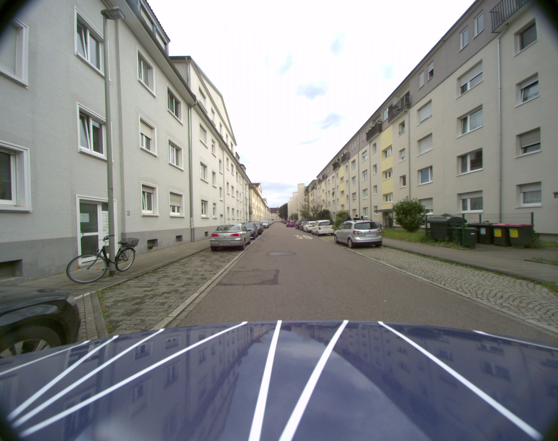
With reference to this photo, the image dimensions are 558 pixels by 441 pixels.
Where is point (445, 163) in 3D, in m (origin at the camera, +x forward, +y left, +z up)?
(15.17, -12.78, 4.57)

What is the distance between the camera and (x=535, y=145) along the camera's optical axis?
32.9 ft

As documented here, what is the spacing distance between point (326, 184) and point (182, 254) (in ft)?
156

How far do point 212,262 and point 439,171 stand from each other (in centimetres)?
1833

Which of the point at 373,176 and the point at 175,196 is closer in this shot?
the point at 175,196

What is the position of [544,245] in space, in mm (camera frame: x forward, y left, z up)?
(8995, -12122, -1062)

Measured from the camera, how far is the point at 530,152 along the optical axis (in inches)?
429

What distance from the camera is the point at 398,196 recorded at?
21055 mm

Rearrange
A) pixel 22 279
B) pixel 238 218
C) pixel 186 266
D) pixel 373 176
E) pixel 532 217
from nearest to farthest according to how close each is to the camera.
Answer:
pixel 22 279 → pixel 186 266 → pixel 532 217 → pixel 373 176 → pixel 238 218

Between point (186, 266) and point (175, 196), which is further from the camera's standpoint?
point (175, 196)

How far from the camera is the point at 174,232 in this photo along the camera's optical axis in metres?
11.8

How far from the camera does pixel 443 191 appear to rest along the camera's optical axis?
15333 mm

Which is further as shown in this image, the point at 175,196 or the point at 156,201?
the point at 175,196

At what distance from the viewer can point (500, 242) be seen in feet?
30.0

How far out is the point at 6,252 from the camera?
14.6ft

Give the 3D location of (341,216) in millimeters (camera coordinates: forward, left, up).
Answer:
(30586, -9585, 1027)

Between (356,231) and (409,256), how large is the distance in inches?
109

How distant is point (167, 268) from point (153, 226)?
12.9 ft

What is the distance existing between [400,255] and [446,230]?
114 inches

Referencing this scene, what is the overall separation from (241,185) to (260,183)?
37.9 metres

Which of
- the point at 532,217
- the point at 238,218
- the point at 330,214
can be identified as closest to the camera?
the point at 532,217

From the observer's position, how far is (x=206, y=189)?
1699cm

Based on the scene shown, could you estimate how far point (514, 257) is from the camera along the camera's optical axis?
7457 millimetres
